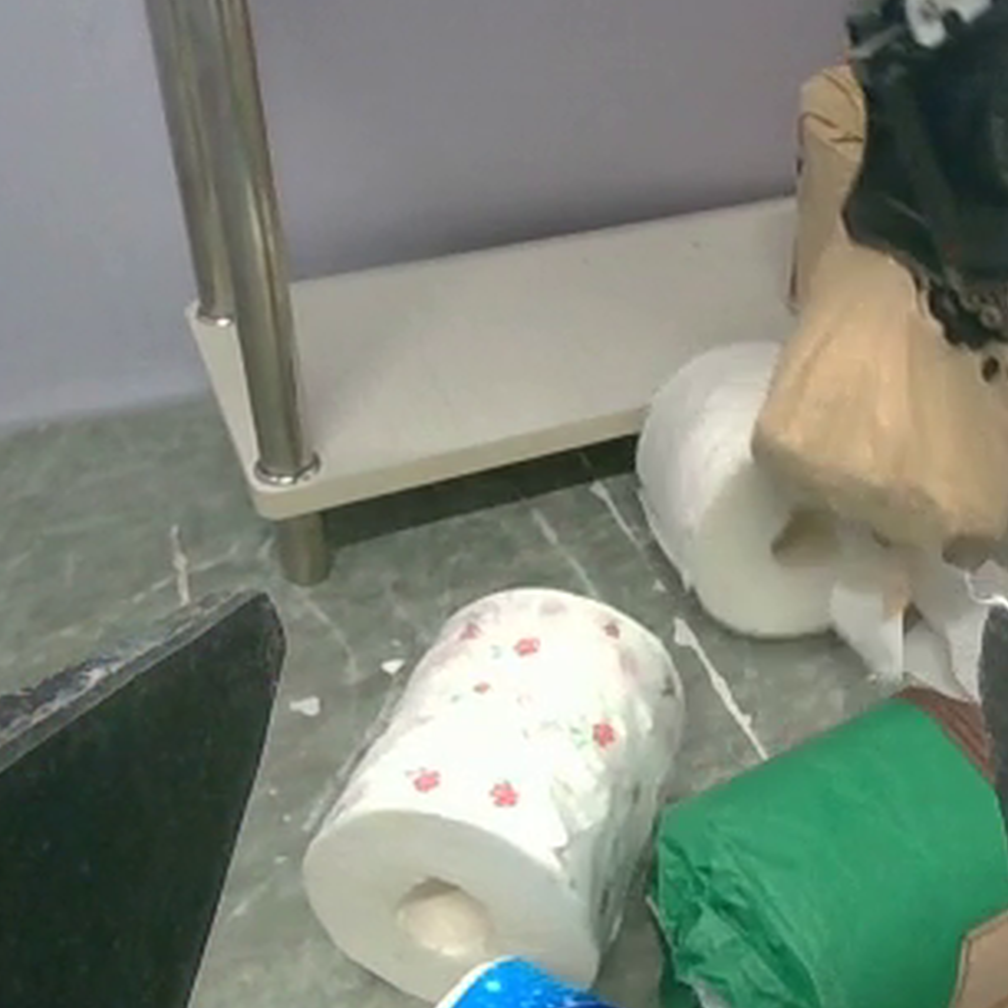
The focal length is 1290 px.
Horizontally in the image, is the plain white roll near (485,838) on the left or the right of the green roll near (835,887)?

Left.

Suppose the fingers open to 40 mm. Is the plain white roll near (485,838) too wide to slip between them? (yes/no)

Yes.

